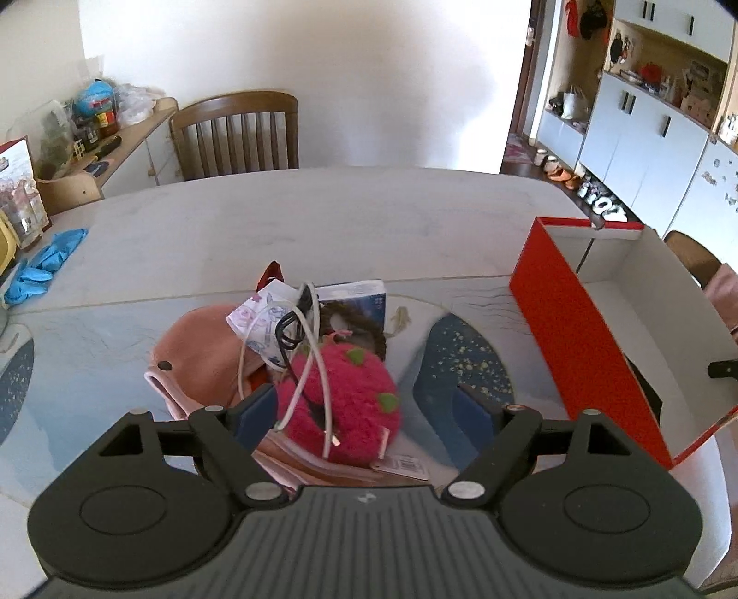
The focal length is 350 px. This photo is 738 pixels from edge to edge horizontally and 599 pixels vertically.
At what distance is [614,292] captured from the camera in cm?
40.9

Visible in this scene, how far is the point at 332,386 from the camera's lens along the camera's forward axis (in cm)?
22.4

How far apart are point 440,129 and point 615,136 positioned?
158.2 cm

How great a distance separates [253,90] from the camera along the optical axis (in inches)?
39.47

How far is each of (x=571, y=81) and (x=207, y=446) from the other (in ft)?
11.163

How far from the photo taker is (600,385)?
0.246 meters

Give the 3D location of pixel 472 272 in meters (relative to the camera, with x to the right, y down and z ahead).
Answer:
(0.137, -0.043, 0.433)

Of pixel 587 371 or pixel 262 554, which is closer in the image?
pixel 262 554

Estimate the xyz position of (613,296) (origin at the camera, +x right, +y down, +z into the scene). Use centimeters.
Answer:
(35.4, -1.2, 40.3)

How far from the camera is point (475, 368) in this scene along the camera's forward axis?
338 millimetres

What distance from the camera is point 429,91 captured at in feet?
3.583

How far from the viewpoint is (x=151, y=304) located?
38.3cm

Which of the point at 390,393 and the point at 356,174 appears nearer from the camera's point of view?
the point at 390,393

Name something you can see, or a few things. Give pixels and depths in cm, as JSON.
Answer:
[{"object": "fuzzy pink plush toy", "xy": [355, 414], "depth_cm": 22.1}, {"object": "brown scrunchie", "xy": [369, 327], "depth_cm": 33.7}, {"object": "red box", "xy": [576, 332], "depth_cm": 27.8}, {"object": "wooden chair", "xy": [240, 134], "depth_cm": 106.2}, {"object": "patterned pouch", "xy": [258, 317], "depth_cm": 27.1}, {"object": "blue book", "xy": [364, 300], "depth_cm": 32.9}]

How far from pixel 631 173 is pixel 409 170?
2070 millimetres

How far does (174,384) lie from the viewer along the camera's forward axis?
0.735 feet

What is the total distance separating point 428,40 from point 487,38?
0.231m

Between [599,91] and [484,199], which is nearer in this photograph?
[484,199]
